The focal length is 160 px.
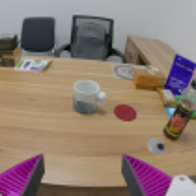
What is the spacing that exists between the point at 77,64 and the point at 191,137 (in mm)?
686

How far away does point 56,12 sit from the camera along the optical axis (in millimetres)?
1711

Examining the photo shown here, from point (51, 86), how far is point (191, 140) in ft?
2.049

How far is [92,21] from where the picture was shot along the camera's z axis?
152.3cm

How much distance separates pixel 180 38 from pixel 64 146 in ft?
4.922

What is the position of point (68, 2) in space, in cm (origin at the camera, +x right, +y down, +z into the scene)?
(-33.0, -111.6, 165.5)

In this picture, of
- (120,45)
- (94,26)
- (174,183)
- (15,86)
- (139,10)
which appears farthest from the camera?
(120,45)

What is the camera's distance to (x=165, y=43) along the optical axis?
163.0 cm

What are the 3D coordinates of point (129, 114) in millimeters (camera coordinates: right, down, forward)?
(123, 64, 618)

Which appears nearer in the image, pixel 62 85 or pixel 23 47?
pixel 62 85

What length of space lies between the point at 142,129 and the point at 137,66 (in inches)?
21.28

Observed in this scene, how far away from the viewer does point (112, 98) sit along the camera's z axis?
689 mm

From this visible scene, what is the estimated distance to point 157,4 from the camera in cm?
170.9

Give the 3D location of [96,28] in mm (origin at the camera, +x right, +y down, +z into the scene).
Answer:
(-9, -638, 1418)

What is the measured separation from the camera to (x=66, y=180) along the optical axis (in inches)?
14.84

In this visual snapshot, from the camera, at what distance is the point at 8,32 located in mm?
1775

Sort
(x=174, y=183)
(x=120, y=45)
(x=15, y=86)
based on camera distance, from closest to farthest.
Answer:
(x=174, y=183) → (x=15, y=86) → (x=120, y=45)

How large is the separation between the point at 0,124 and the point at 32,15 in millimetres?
1703

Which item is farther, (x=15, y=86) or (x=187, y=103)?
(x=15, y=86)

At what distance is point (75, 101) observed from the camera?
1.865ft

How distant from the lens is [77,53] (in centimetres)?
147.5

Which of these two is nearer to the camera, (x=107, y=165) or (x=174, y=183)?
(x=174, y=183)

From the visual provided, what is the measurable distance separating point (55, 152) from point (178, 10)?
169.2 cm
